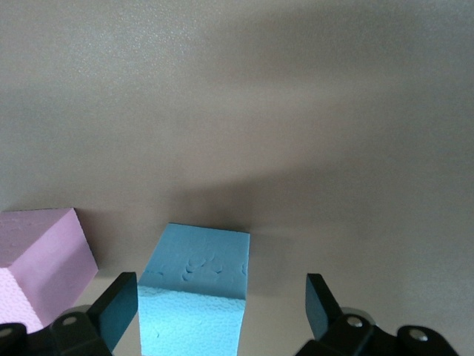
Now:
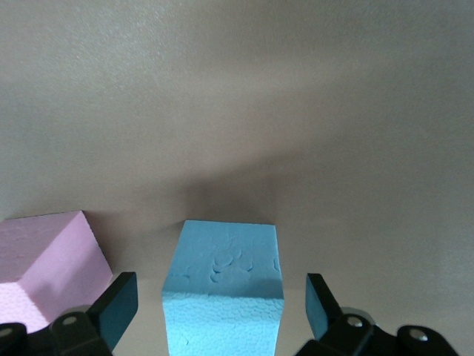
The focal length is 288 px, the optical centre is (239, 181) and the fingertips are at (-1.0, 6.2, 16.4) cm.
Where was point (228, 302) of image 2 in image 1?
[195, 299]
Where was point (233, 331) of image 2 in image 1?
[200, 327]
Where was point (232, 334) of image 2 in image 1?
[199, 330]
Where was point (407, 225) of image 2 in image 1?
[372, 241]
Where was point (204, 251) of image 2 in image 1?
[181, 252]
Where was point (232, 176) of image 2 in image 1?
[212, 186]
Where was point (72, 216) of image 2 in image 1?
[64, 213]
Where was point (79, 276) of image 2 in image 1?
[66, 268]
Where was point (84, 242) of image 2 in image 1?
[73, 236]
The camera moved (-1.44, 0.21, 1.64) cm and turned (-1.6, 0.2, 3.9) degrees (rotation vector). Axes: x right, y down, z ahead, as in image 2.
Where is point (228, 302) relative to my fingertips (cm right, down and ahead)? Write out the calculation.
Match in image 1: (195, 299)
Lens distortion: small
With the camera's turn undone = (195, 299) rotated by (1.6, -0.2, -3.9) degrees = (202, 292)
Disparity in x = 202 - 228 = -26 px
Pixels from centre = 202 - 239 = -37 px
Depth = (focal length * move right - pixels from centre * move ahead) / disparity = (288 * (-1.44) - (-37) * 1.64) / (-26) = (-414.72 - (-60.68)) / (-26) = -354.04 / (-26) = 13.6 cm
Right of the camera = (x - centre x) * depth / focal length = (228 - 239) * 13.6 / 288 = -0.5 cm
Down from the camera = (y - centre y) * depth / focal length = (302 - 181) * 13.6 / 288 = 5.7 cm
From the fingertips = (right, down, depth) - fingertips = (-0.5, 5.7, 13.6) - (-1.0, 6.2, 16.4) = (0.5, -0.5, -2.8) cm
Between the fingers? maybe
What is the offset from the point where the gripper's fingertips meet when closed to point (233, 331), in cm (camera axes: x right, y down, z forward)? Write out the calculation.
Match in image 1: (200, 327)
Lens distortion: small
With the camera's turn undone = (200, 327) rotated by (1.6, -0.2, -3.9) degrees = (209, 319)
Disparity in x = 209 - 233 = -24 px
Pixels from centre = 209 - 239 = -30 px
Depth = (focal length * move right - pixels from centre * move ahead) / disparity = (288 * (-1.44) - (-30) * 1.64) / (-24) = (-414.72 - (-49.2)) / (-24) = -365.52 / (-24) = 15.2 cm
Right of the camera = (x - centre x) * depth / focal length = (233 - 239) * 15.2 / 288 = -0.3 cm
Down from the camera = (y - centre y) * depth / focal length = (331 - 181) * 15.2 / 288 = 7.9 cm
From the fingertips = (right, down, depth) - fingertips = (-0.3, 7.9, 15.2) - (-1.0, 6.2, 16.4) = (0.7, 1.7, -1.2) cm
Between the fingers? maybe
